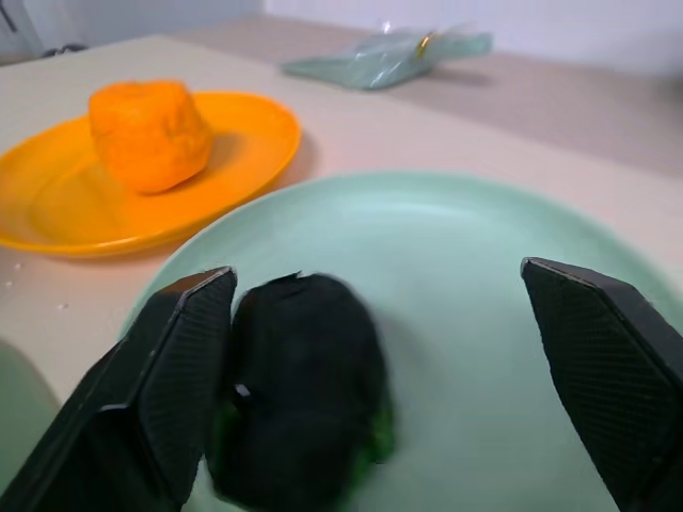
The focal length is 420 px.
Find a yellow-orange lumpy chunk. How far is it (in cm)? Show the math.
Pixel: (153, 138)
Edges: (124, 83), (175, 184)
Span in pixels = √((175 - 124)² + (184 - 83)²) = 113 px
Physical span ≈ 6.6 cm
Distance from the camera = focal length · physical span / span in pixels = 420 · 6.6 / 113 = 24.5 cm
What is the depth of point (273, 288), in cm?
12.2
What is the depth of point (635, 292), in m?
0.072
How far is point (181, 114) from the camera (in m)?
0.240
